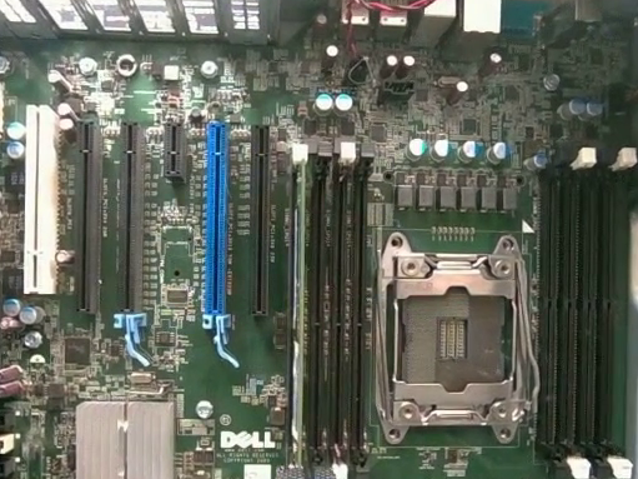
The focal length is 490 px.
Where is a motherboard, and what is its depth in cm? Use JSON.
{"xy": [269, 259], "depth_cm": 24.1}
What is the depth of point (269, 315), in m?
0.243
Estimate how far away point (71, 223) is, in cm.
24.0
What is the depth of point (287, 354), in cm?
24.4
